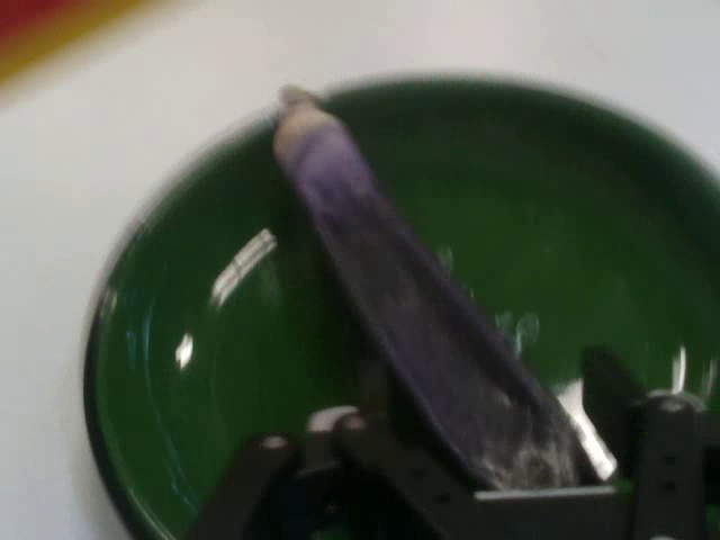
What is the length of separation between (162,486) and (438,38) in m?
0.28

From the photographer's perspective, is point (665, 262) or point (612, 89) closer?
point (665, 262)

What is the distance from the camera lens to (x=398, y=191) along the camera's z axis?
0.27m

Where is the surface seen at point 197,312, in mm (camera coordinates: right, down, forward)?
(-59, 15, 246)

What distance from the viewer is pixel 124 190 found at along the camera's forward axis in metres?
0.32

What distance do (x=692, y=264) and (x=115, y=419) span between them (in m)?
0.20

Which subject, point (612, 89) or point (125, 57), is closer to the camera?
point (612, 89)

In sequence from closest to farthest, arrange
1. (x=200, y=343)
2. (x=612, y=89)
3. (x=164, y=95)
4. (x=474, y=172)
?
(x=200, y=343) < (x=474, y=172) < (x=612, y=89) < (x=164, y=95)

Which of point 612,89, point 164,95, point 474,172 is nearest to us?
point 474,172

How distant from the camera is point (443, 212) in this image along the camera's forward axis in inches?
10.41

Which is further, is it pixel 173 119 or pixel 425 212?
pixel 173 119

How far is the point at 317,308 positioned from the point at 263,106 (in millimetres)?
152

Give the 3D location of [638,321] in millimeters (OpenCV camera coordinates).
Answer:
(96, 18, 237)

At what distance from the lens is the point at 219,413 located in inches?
8.92

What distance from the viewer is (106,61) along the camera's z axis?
40.2 centimetres

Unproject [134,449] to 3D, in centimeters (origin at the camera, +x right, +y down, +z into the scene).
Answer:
(-6.7, 5.3, 20.2)

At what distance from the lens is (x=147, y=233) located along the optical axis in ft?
0.78

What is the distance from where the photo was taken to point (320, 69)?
1.231 feet

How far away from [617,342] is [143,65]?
11.89 inches

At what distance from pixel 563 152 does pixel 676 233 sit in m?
0.05

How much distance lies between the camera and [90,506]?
0.22 metres

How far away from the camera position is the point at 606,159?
259mm
